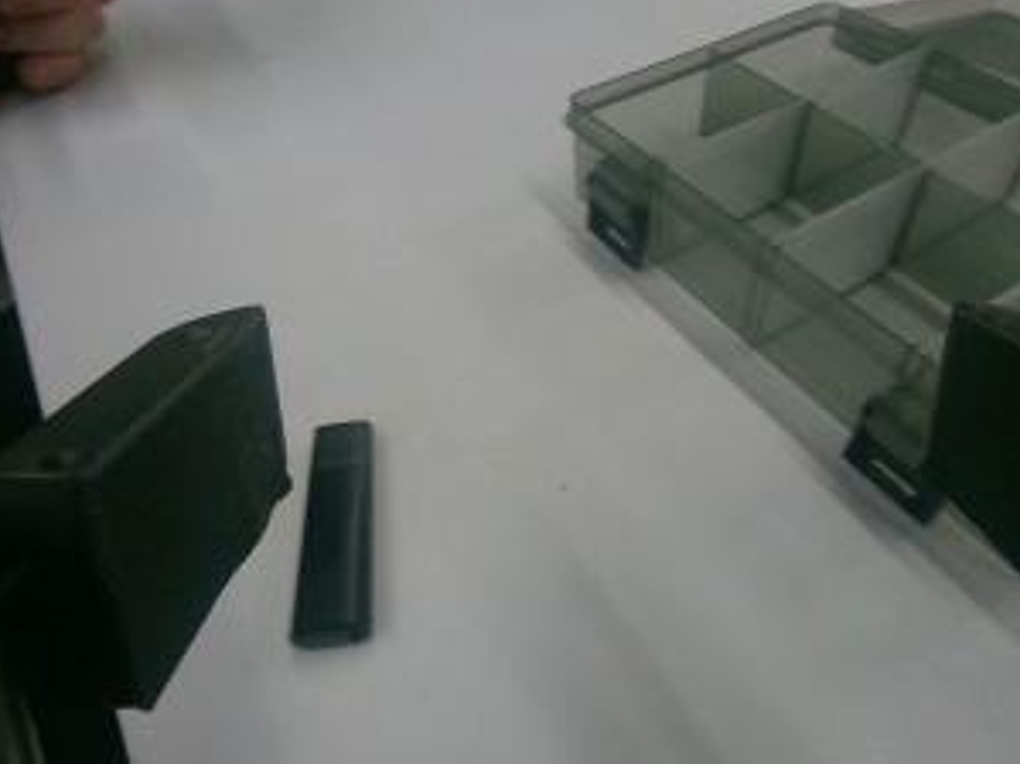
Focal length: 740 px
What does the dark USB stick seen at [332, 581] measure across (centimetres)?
~1.6 centimetres.
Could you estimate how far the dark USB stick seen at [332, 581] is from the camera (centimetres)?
~17.4 centimetres.
